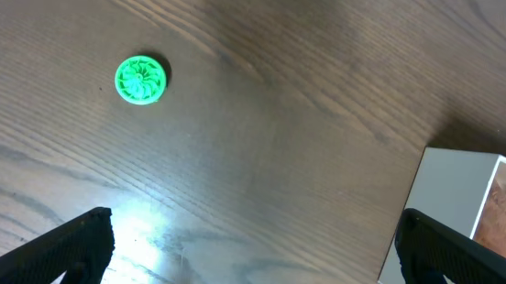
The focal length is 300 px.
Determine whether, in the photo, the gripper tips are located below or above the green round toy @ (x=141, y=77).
Below.

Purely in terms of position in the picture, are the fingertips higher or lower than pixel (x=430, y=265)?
Higher.

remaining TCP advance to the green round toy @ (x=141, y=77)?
23.1cm.

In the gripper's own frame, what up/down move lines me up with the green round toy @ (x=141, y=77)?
Down: 2.6cm.

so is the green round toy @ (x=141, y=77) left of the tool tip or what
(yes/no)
Yes.

